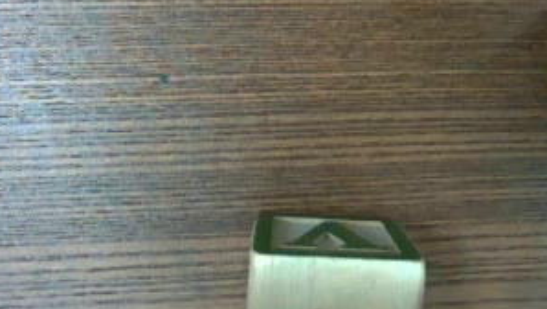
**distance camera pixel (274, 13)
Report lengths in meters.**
0.127 m

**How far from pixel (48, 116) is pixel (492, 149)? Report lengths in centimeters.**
9.6 cm

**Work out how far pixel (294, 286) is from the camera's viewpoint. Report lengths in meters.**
0.099 m

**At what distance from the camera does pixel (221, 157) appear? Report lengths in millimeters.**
131 mm

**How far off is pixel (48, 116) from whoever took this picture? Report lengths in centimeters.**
13.1 cm

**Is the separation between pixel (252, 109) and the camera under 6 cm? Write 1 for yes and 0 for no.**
0

